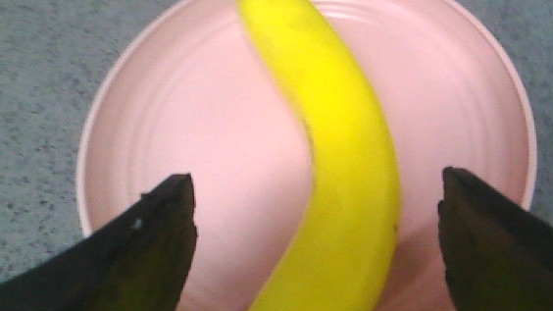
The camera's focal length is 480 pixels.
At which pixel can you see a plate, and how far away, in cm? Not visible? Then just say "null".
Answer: 187,121, 24.6 centimeters
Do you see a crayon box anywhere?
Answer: No.
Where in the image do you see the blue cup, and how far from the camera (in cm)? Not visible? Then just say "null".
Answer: null
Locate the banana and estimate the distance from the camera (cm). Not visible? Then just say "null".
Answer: 338,159, 18.2 centimeters
